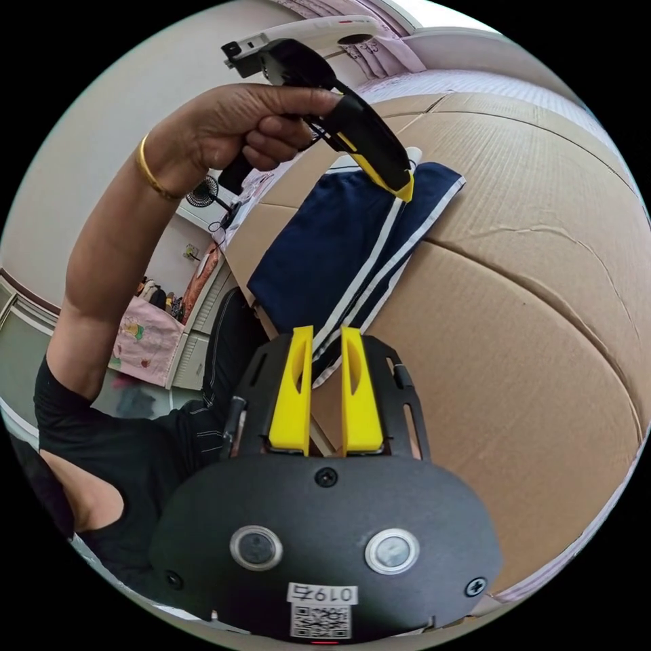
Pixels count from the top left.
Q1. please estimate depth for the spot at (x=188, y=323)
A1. 147.8 centimetres

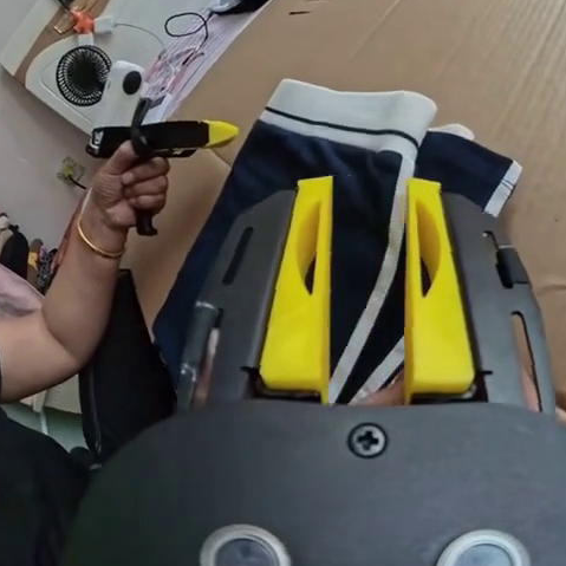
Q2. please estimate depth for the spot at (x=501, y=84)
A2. 28.8 centimetres

